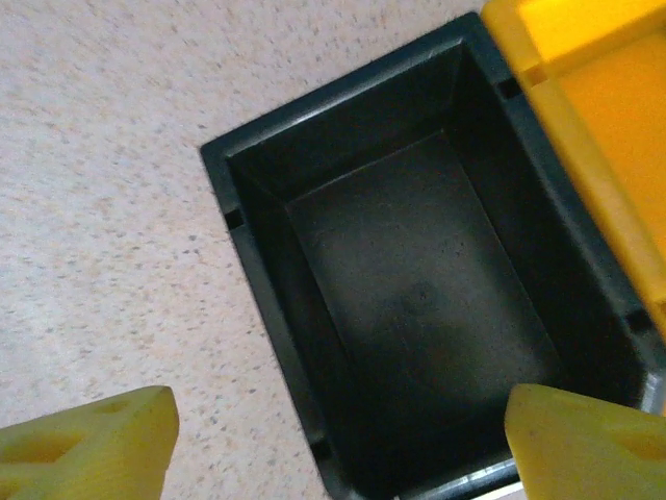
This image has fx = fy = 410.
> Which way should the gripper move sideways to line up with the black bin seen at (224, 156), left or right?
left
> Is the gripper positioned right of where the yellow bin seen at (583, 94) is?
no
